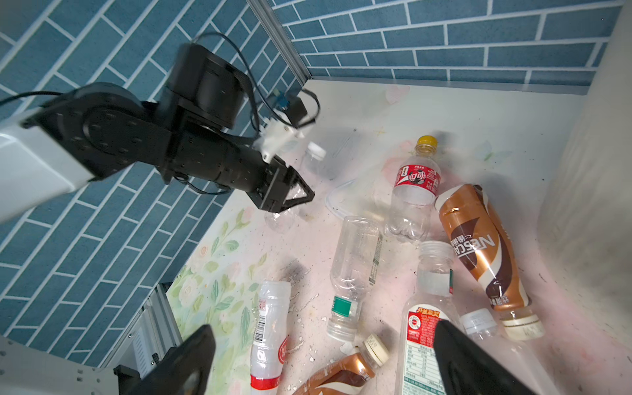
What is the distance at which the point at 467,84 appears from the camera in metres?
0.414

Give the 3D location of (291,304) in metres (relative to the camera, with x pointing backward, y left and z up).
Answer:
(-0.405, 0.055, -0.167)

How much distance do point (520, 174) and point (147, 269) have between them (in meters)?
0.837

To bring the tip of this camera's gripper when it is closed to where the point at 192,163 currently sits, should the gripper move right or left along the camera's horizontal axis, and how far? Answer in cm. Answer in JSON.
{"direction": "left", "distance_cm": 13.4}

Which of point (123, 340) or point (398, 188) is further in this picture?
point (123, 340)

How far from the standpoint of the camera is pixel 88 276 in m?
0.525

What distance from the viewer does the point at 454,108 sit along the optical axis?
1.307 ft

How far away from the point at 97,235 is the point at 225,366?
1.345 ft

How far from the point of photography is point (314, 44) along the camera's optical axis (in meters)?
0.591

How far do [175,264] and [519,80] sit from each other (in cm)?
89.3

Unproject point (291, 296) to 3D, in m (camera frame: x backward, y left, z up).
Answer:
(-0.411, 0.056, -0.154)

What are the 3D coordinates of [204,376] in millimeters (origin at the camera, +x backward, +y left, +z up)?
(-89, 47, -63)

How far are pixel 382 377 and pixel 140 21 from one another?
722 millimetres

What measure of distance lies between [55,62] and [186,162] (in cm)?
40.9

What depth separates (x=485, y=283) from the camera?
0.822ft

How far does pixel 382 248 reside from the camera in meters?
0.364

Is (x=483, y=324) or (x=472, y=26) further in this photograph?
(x=472, y=26)

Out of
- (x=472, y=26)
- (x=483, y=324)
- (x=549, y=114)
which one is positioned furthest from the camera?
(x=472, y=26)

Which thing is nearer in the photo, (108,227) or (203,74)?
(203,74)

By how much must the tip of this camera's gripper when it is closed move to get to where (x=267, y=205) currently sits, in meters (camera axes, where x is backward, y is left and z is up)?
(-0.200, 0.070, 0.052)

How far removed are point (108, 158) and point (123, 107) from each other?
0.041 m

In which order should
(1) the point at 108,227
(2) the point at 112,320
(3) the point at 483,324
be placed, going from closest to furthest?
(3) the point at 483,324, (1) the point at 108,227, (2) the point at 112,320

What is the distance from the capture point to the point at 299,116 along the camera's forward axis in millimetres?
313

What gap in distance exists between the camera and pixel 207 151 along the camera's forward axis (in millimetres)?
236

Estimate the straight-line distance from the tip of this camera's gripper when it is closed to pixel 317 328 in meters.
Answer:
0.301

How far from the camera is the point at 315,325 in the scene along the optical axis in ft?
1.206

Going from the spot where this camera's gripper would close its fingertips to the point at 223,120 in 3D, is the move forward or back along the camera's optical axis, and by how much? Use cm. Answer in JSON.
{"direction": "forward", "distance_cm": 13.6}
